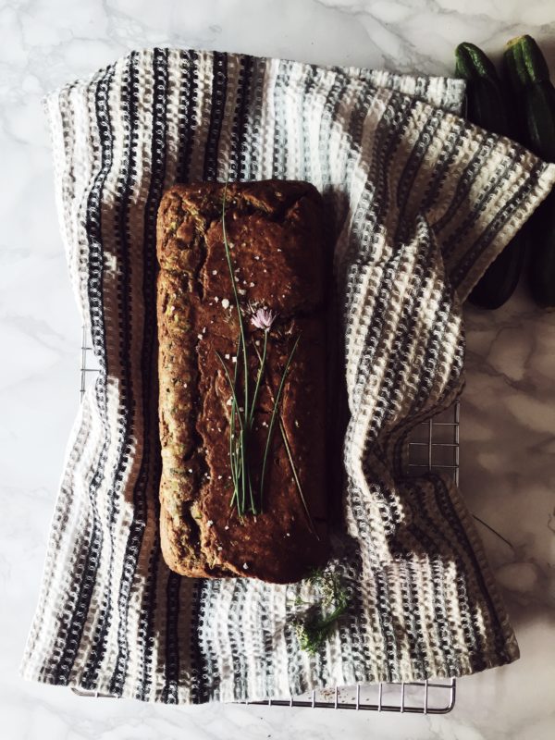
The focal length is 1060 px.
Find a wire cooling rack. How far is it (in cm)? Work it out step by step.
Position in the image: (363, 696)
Edge pixels: (83, 326), (413, 712)
Apparent size = √((413 - 83)² + (712 - 326)²) = 508 px
Physical size ≈ 36.8 cm
Distance from the camera = focal length × physical size / apparent size = 1060 × 36.8 / 508 = 76.8 cm
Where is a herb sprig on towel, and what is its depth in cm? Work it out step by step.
Position in the image: (321, 610)
Edge pixels: (307, 651), (336, 573)
Apparent size = √((336 - 307)² + (651 - 573)²) = 83 px
Physical size ≈ 5.6 cm
Distance from the camera = focal length × physical size / apparent size = 1060 × 5.6 / 83 = 71.5 cm
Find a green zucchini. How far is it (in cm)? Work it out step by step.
Position in the image: (499, 123)
Edge pixels: (477, 47), (503, 302)
Apparent size = √((503 - 477)² + (302 - 47)²) = 256 px
Physical size ≈ 17.7 cm
Distance from the camera = focal length × physical size / apparent size = 1060 × 17.7 / 256 = 73.3 cm
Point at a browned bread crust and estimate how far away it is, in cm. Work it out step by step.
Position in the image: (204, 388)
Edge pixels: (240, 183), (243, 574)
Apparent size = √((243 - 240)² + (574 - 183)²) = 391 px
Physical size ≈ 25.1 cm
Distance from the camera = focal length × physical size / apparent size = 1060 × 25.1 / 391 = 68.0 cm
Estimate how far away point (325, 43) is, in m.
0.77
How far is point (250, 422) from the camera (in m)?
0.67
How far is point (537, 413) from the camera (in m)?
0.77
